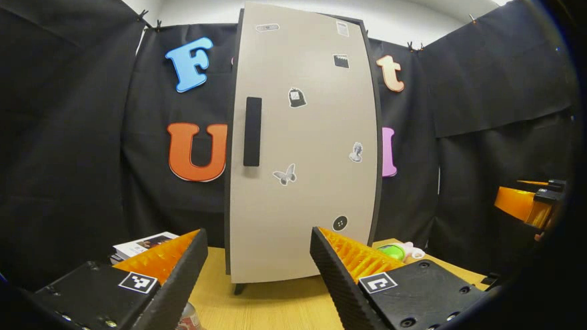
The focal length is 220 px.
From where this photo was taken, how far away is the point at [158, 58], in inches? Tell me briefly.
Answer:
I'd estimate 33.5 inches.
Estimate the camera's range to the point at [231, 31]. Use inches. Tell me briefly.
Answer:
The camera is 37.4 inches from the point at [231, 31].
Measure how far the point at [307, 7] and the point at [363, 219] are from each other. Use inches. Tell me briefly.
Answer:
About 69.4 inches, straight-line.
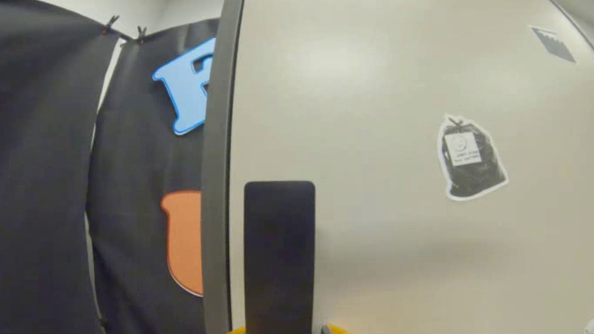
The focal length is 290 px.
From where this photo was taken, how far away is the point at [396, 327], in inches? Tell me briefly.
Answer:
I'd estimate 5.0 inches.
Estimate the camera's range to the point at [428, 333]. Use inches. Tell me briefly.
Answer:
The camera is 4.8 inches from the point at [428, 333].
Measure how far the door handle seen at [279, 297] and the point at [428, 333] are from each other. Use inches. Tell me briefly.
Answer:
About 3.8 inches, straight-line.
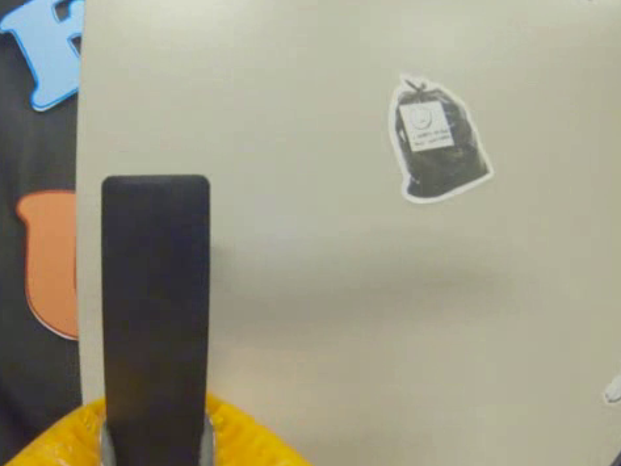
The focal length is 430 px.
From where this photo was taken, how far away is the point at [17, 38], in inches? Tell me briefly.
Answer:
I'd estimate 26.3 inches.
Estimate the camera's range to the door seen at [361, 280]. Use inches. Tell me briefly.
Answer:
The camera is 6.5 inches from the door seen at [361, 280].
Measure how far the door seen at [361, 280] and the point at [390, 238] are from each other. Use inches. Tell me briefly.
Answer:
About 0.8 inches, straight-line.
